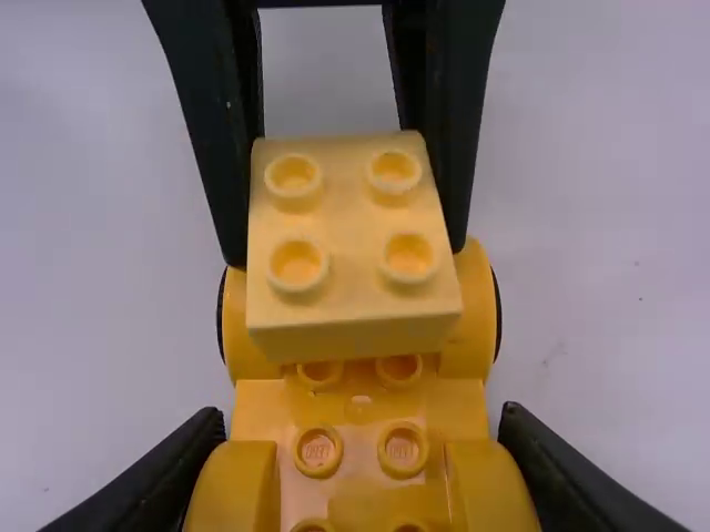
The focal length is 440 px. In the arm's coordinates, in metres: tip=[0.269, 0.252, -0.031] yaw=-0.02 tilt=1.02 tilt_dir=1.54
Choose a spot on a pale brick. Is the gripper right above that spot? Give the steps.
Pale brick: pixel (353, 239)
Going straight down, the gripper lands at: (359, 430)
Gap right in the picture ~ 0.000 m
Gap up in the picture ~ 0.021 m
Picture right, in the arm's axes = (cos(yaw), sin(yaw)) = (cos(-0.02), sin(-0.02)) = (1.000, -0.020)
Picture up, in the arm's axes = (-sin(yaw), cos(yaw)) = (0.020, 1.000)
Move = gap right * picture right + gap up * picture up = 0.000 * (1.000, -0.020) + 0.021 * (0.020, 1.000) = (0.000, 0.021) m
Target = tip + move = (0.269, 0.252) + (0.000, 0.021) = (0.269, 0.273) m
Distance to move = sqrt(0.000**2 + 0.021**2) = 0.021 m
Lined up (within 0.02 m)? 0.021 >= 0.02, so no
